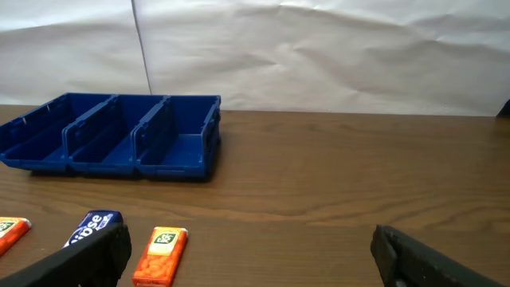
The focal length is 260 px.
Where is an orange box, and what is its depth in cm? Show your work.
Pixel: (158, 263)
Edge pixels: (144, 251), (178, 263)
Size in the image = √((178 - 144)² + (263 - 251)²) = 36 px
Real size ≈ 3.8 cm
Distance = focal length · real size / size in the image = 260 · 3.8 / 36 = 27.4 cm
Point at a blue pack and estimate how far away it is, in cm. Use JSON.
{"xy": [100, 218], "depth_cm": 29.4}
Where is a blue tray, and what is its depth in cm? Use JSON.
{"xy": [91, 134], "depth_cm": 40.6}
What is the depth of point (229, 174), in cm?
40.5
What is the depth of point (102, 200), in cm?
35.5
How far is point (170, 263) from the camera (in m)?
0.255
